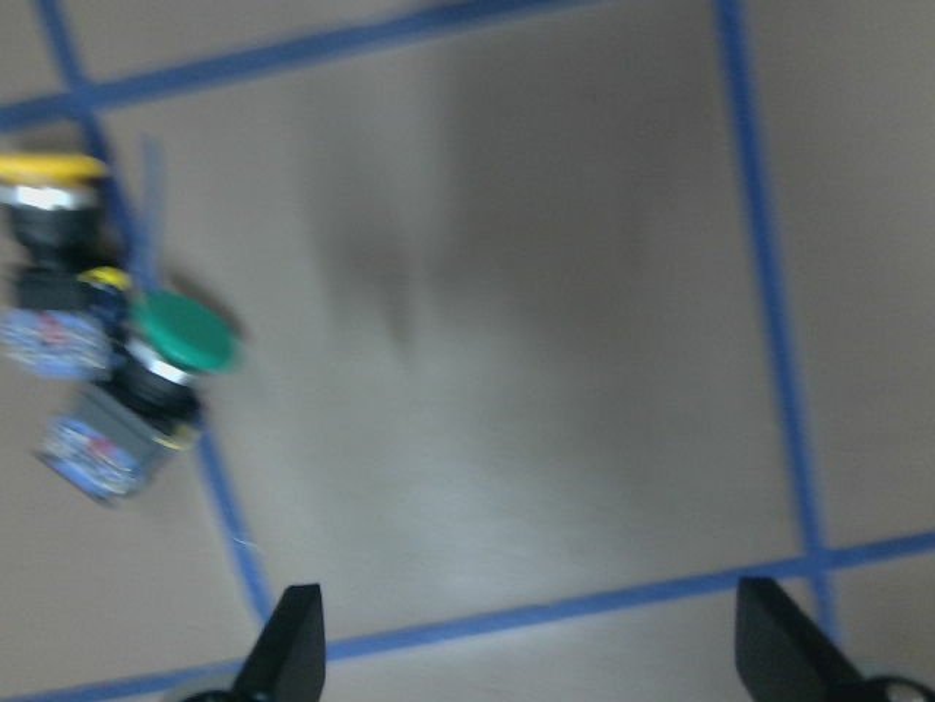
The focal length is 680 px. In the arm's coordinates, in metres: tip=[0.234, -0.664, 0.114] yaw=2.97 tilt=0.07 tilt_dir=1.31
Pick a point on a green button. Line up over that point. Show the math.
Green button: at (183, 329)
Where the gripper would land: (505, 437)
Gap right in the image ~ -0.127 m
Gap up in the image ~ 0.048 m
Image right, in the arm's axes = (cos(yaw), sin(yaw)) = (cos(2.97), sin(2.97)) = (-0.985, 0.171)
Image up, in the arm's axes = (-sin(yaw), cos(yaw)) = (-0.171, -0.985)
Move = gap right * image right + gap up * image up = -0.127 * (-0.985, 0.171) + 0.048 * (-0.171, -0.985) = (0.117, -0.069) m
Target = tip + move = (0.234, -0.664) + (0.117, -0.069) = (0.351, -0.733) m
Distance to move = sqrt(0.117**2 + (-0.069)**2) = 0.136 m
Lined up before moving (within 0.02 m)? 0.136 >= 0.02, so no
